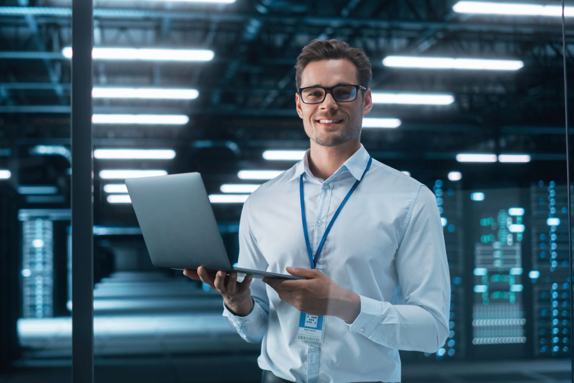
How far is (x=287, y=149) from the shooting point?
14.7 ft

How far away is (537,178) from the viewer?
5887mm

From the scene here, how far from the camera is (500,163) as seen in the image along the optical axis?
20.4ft

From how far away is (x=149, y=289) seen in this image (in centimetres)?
550

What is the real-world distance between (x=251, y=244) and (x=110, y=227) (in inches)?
95.2

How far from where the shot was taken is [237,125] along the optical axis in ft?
14.8

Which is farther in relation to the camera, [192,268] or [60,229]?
[60,229]

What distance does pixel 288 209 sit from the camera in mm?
1326

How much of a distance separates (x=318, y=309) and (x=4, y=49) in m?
7.24

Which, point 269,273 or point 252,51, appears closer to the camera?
point 269,273

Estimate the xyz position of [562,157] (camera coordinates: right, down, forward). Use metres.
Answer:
(4.36, -0.53, 7.02)

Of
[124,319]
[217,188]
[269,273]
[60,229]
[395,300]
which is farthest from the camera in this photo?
[124,319]

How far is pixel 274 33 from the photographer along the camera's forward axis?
5125 mm

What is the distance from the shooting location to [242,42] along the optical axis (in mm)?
5141

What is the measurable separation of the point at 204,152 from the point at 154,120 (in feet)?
3.62

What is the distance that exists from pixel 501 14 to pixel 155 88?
430cm

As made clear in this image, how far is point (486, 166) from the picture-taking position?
20.2 ft

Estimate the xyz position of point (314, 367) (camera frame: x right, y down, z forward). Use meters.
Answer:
(0.07, 0.48, 1.21)

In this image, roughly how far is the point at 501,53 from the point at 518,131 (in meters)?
1.15

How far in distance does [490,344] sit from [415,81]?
13.0 feet

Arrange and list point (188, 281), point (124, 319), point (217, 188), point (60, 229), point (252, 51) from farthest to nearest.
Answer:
point (124, 319) → point (60, 229) → point (252, 51) → point (188, 281) → point (217, 188)

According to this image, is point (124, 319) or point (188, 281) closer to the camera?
point (188, 281)

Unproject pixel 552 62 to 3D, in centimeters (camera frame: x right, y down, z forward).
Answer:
(343, -166, 575)
